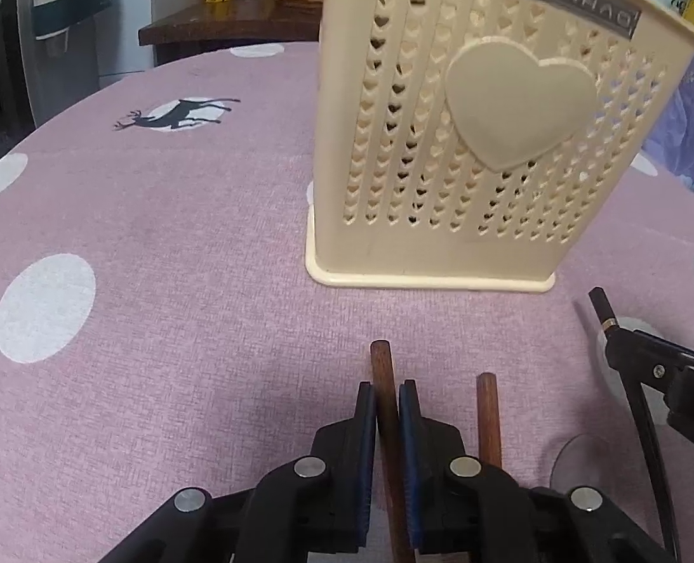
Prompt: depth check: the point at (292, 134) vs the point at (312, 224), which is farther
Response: the point at (292, 134)

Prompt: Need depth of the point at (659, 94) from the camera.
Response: about 0.098 metres

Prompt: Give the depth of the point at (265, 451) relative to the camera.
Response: about 0.127 metres

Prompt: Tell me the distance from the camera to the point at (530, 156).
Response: about 0.126 metres

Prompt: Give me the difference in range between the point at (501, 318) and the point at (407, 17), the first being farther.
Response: about 0.086 metres

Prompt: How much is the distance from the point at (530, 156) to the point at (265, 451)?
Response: about 0.143 metres

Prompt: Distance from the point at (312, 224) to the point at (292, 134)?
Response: about 0.107 metres

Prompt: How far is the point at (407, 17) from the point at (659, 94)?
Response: about 0.100 metres

